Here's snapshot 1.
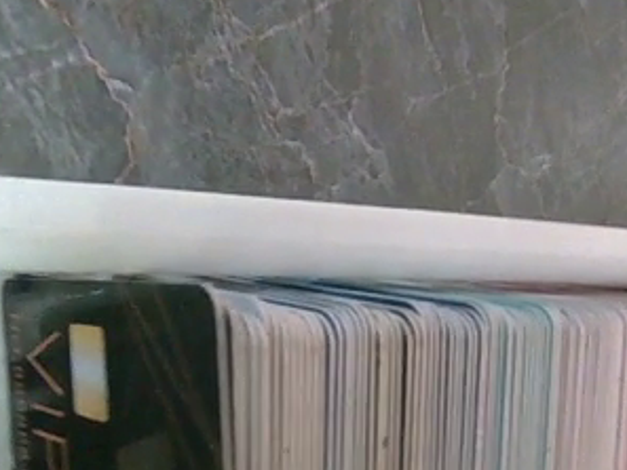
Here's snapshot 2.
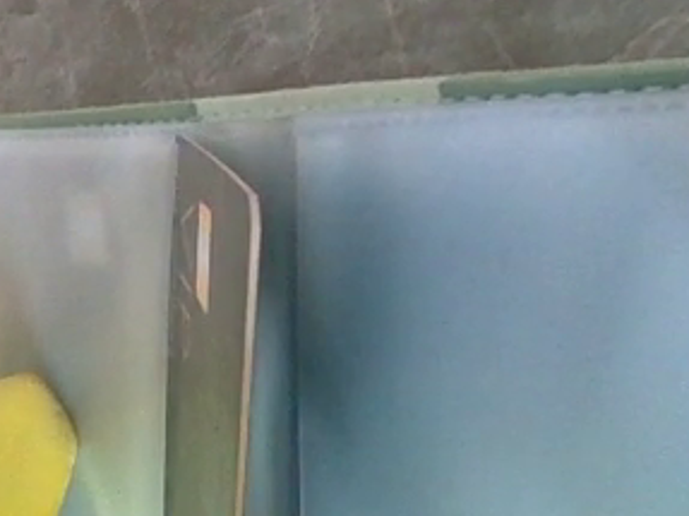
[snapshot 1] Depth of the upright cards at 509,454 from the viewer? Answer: 9.3 centimeters
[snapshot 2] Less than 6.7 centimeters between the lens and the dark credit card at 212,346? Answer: no
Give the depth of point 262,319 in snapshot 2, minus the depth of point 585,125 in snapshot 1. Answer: -7.0 centimeters
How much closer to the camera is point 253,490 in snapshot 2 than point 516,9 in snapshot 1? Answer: 5.6 centimeters
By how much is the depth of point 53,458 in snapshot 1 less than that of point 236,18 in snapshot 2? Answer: 2.2 centimeters
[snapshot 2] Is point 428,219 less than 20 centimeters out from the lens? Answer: yes
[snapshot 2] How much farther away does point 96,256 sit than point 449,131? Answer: 3.8 centimeters
